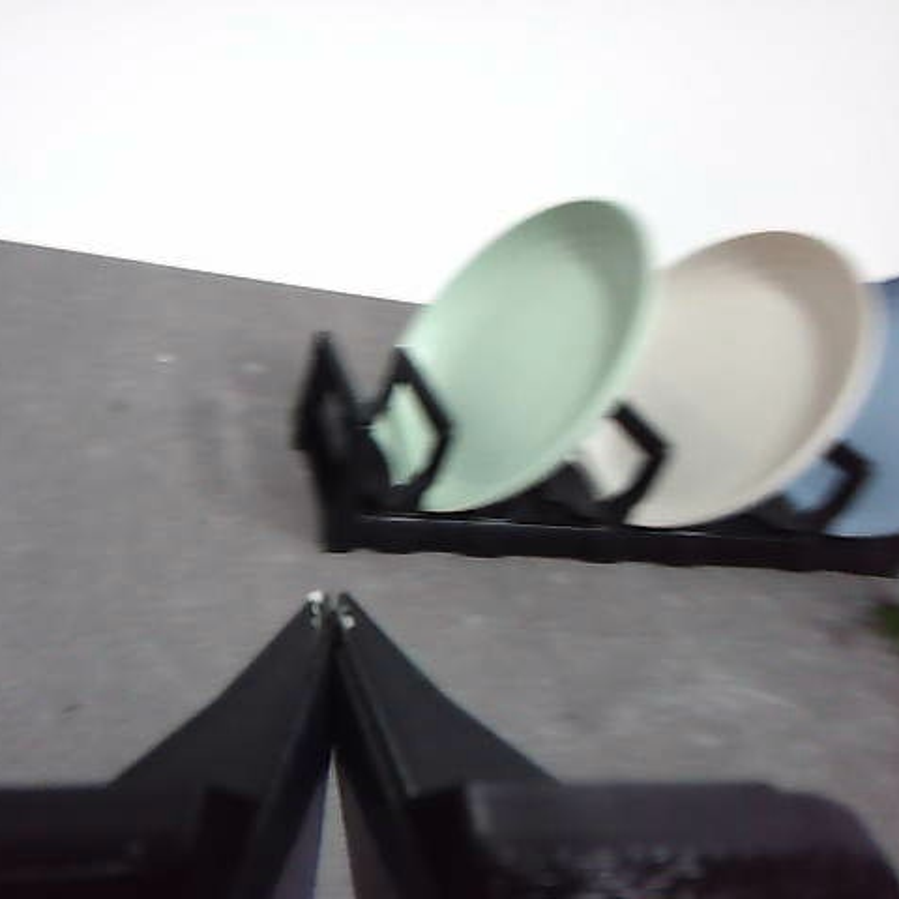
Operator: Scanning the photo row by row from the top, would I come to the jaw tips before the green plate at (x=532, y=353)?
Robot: No.
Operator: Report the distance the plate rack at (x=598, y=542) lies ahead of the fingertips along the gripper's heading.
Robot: 33.4 centimetres.
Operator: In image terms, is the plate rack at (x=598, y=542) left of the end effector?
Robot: No.
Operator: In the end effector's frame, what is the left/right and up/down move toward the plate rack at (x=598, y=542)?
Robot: Right 15.7 centimetres / down 15.3 centimetres.
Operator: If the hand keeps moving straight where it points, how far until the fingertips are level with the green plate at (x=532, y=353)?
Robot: 36.4 centimetres.
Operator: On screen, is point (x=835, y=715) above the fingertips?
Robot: No.
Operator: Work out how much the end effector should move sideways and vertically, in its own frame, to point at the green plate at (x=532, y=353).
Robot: Right 11.7 centimetres / down 4.7 centimetres.
